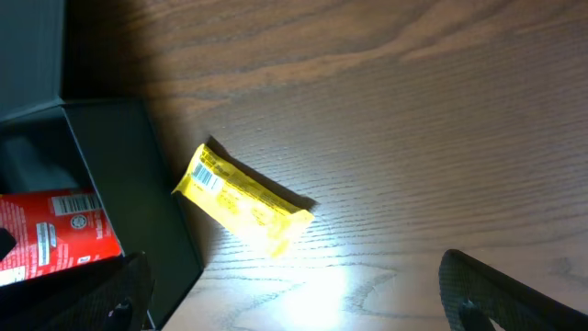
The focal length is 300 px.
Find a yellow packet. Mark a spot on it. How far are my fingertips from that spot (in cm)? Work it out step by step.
Where the fingertips would meet: at (290, 273), depth ≈ 9.5 cm
Yellow packet: at (252, 211), depth ≈ 25.8 cm
Ahead = object depth - fingertip depth = 25.8 - 9.5 = 16.3 cm
Right of the fingertips ≈ -3.4 cm
Down from the fingertips ≈ 0.6 cm
Distance = √(ahead² + right² + down²) = √(16.3² + (-3.4)² + 0.6²) = 16.7 cm
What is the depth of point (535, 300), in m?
0.062
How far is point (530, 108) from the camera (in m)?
0.217
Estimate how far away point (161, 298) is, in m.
0.235
